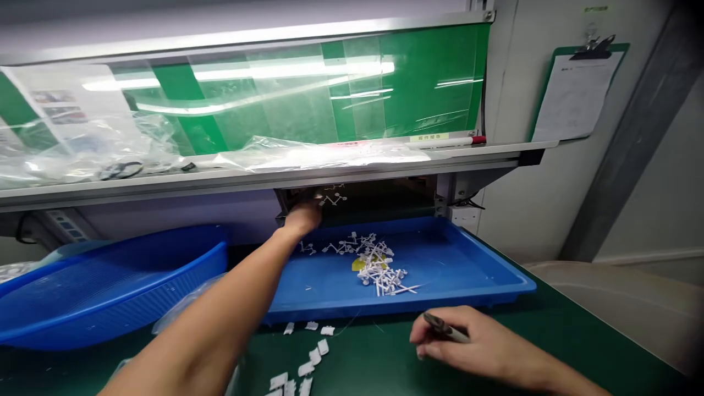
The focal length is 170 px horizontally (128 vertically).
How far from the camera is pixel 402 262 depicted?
0.491 meters

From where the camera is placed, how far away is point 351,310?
31.6 cm

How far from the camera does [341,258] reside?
0.537 meters

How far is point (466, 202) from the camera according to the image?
0.610m

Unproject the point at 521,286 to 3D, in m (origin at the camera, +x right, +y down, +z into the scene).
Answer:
(0.293, 0.212, 0.314)

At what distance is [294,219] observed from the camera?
0.374 metres

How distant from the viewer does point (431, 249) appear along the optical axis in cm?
55.9

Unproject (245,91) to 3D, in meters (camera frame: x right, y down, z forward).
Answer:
(-0.281, -0.346, 0.430)

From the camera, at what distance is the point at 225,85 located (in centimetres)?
41.6

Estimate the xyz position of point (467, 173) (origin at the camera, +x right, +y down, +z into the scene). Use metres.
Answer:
(0.342, -0.100, 0.550)

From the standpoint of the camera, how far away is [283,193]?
65.6 cm

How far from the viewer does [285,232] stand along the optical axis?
32.9 centimetres
